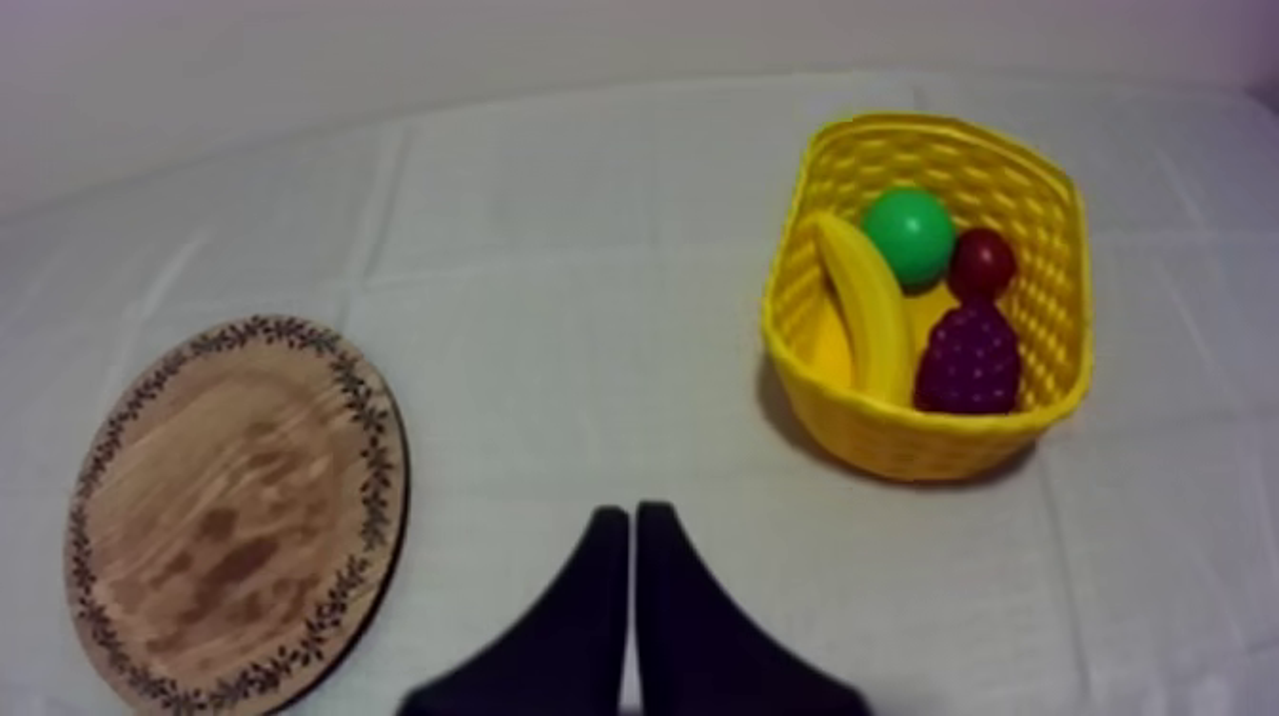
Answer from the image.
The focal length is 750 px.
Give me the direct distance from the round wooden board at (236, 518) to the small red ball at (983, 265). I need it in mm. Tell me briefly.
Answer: I get 527 mm.
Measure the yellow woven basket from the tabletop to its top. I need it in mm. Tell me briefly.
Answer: Its top is 104 mm up.
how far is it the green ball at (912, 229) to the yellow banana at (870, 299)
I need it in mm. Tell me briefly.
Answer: Straight line: 57 mm.
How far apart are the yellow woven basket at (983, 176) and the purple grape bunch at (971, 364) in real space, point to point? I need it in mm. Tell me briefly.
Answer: The distance is about 139 mm.
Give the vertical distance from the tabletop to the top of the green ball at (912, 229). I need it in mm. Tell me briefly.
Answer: Its top is 60 mm up.
